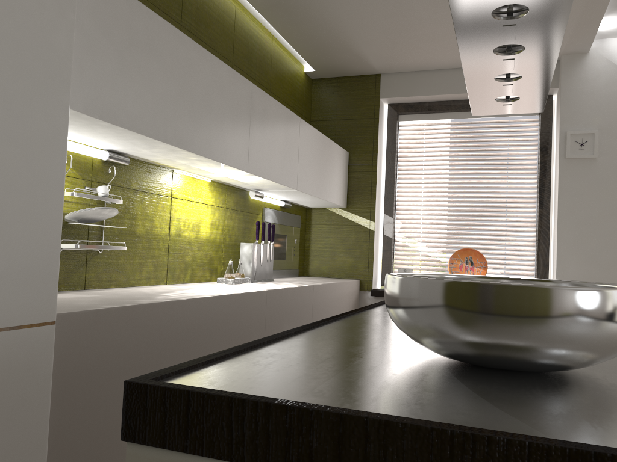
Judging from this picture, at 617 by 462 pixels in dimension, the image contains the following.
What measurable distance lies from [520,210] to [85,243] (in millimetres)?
3046

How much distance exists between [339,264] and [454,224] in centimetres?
92

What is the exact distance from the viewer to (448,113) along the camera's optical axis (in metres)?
4.08

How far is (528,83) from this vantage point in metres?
2.15

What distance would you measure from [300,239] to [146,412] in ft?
12.1

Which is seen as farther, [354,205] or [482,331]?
[354,205]

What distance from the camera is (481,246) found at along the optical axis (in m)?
3.98

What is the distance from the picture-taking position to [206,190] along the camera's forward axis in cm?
281

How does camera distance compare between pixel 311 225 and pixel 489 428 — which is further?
pixel 311 225

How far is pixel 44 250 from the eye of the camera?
4.11 feet

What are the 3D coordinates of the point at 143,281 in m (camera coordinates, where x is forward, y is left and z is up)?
(2.34, 0.72, -0.22)

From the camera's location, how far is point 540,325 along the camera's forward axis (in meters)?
0.53

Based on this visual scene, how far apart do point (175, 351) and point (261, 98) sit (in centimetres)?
139

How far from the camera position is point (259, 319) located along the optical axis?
7.84 feet

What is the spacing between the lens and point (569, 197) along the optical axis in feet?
11.5

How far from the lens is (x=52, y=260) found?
50.3 inches

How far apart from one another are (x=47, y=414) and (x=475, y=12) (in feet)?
5.17

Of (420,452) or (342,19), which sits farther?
(342,19)

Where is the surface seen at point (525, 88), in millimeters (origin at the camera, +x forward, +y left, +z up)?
(2213, -900, 593)

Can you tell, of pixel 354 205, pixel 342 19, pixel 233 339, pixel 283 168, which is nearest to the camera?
pixel 233 339

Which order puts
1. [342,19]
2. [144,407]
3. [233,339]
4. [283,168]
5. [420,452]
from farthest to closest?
[342,19]
[283,168]
[233,339]
[144,407]
[420,452]

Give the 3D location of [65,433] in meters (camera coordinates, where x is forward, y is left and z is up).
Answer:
(1.33, 0.61, -0.51)

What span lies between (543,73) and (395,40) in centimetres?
159
